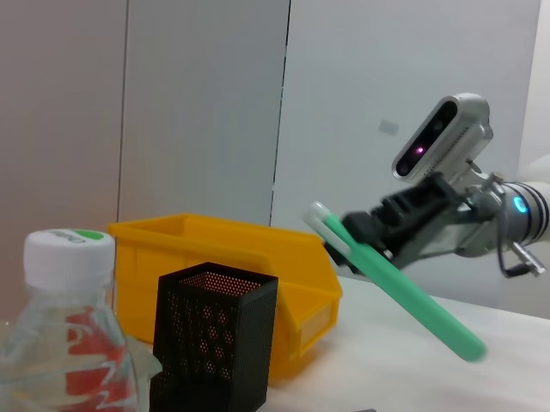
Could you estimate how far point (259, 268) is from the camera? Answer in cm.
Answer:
I'd estimate 46.5 centimeters.
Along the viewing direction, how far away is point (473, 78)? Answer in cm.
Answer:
Around 82.5 centimeters.
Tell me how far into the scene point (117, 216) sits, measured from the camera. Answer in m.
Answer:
The depth is 0.610 meters.
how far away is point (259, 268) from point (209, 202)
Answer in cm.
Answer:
I get 32.9 centimeters.
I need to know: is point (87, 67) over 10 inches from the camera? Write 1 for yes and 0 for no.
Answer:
1
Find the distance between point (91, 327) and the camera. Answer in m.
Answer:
Maybe 0.198 meters.
